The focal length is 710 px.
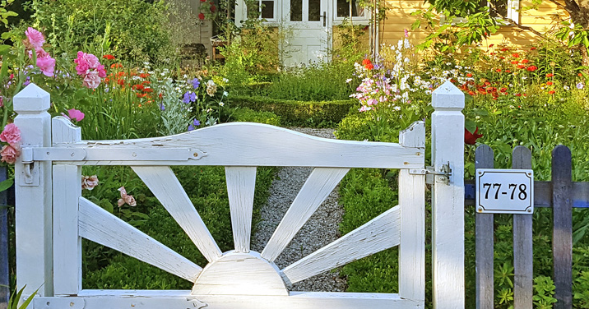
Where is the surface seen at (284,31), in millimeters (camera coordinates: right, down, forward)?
(-192, -2313, 13285)

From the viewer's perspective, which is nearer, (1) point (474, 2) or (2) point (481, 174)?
(2) point (481, 174)

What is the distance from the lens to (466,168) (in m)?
3.24

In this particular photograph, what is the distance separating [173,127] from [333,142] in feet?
10.9

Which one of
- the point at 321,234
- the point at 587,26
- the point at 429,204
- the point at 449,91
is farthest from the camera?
the point at 587,26

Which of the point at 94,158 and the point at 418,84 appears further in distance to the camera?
the point at 418,84

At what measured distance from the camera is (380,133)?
19.3ft

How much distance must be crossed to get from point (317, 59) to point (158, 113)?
7.67 m

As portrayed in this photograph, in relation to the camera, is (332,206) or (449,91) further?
(332,206)

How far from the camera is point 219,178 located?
5.18 meters

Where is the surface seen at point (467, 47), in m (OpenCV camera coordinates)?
(3.03, -1.88, 12.33)

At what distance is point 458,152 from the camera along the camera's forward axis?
99.2 inches

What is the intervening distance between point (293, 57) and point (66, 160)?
11185 mm

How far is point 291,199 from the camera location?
565cm

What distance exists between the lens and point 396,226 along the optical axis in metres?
2.56

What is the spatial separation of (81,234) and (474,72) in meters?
8.06

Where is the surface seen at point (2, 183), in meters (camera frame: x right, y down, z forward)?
(-1.07, 0.11, 2.60)

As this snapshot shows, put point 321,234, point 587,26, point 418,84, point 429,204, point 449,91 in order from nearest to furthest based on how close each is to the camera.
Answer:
point 449,91, point 429,204, point 321,234, point 418,84, point 587,26

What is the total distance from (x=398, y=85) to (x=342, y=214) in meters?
1.78

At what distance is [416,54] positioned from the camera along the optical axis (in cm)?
1270

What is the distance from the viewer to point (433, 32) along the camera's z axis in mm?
12136

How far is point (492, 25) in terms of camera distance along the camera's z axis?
31.8 feet

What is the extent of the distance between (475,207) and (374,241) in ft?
1.27
